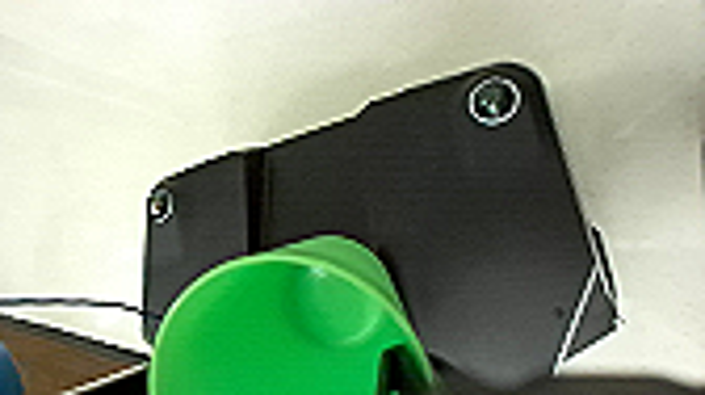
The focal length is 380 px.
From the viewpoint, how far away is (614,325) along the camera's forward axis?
429 mm

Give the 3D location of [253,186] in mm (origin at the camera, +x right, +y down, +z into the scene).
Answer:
(-153, -16, 596)

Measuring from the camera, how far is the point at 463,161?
43.1 centimetres

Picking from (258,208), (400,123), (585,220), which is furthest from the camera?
(258,208)

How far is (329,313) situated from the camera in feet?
0.617

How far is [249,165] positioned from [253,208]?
6.9 centimetres

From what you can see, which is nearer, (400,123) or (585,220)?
(585,220)

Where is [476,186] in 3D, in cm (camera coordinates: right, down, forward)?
(13.9, -1.2, 42.2)

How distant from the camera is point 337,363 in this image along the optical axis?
0.591 feet

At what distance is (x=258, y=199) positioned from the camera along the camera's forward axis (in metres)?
0.596

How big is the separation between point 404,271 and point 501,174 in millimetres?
152

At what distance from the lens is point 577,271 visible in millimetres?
370

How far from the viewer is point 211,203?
1.978 feet

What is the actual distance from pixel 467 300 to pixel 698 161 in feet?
1.065

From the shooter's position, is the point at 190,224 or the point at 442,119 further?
the point at 190,224

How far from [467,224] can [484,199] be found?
0.109ft

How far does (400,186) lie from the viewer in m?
0.453
